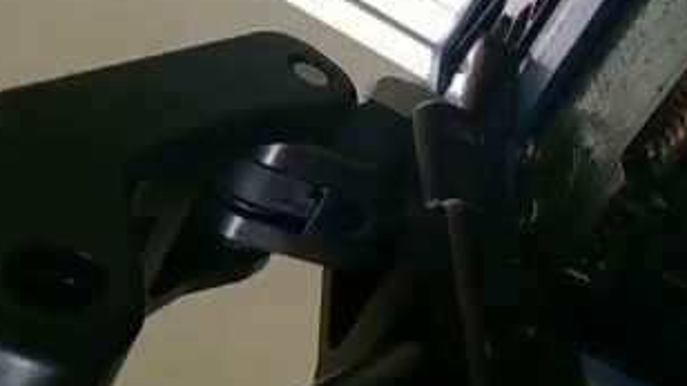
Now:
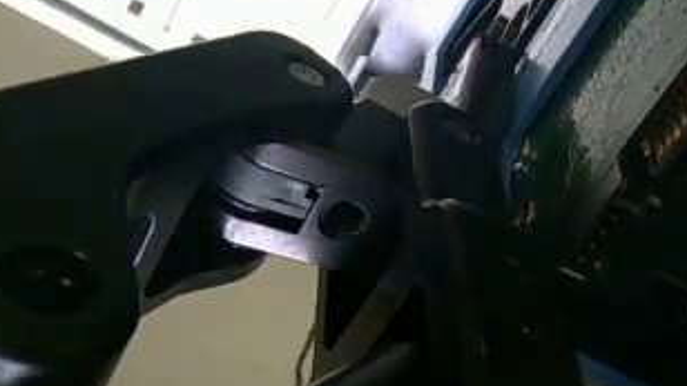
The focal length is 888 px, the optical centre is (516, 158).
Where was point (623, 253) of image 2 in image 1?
moved
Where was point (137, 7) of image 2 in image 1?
out of view
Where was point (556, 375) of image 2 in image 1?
on the gripper
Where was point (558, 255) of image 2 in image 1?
on the gripper
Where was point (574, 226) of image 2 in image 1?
on the gripper
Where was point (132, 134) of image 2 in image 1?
on the gripper
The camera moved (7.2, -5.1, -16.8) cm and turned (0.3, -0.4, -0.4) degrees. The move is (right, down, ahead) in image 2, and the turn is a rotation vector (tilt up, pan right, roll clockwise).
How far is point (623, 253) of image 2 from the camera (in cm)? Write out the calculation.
Match in image 1: it moved, so can't triangulate
Depth ≈ 10.7 cm
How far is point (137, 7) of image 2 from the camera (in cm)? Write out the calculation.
Match in image 1: out of view, so can't triangulate
Depth ≈ 54.0 cm
